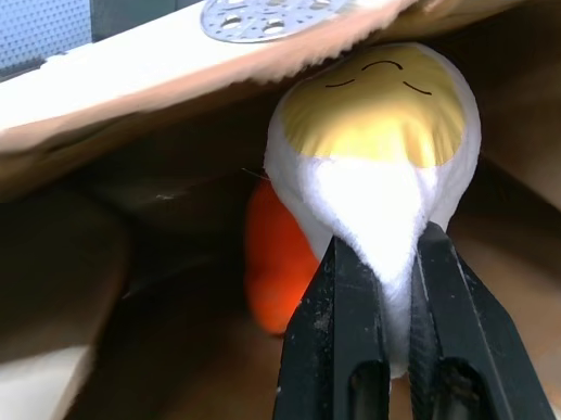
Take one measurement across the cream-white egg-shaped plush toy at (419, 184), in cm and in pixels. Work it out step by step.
Actual size: about 4.6 cm
Edge pixels: (314, 251), (478, 148)
Size in the image = sqrt((478 - 314)^2 + (251 - 148)^2) = 194 px
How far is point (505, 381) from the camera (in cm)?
5.8
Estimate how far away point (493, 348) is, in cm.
6.2
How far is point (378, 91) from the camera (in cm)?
9.0
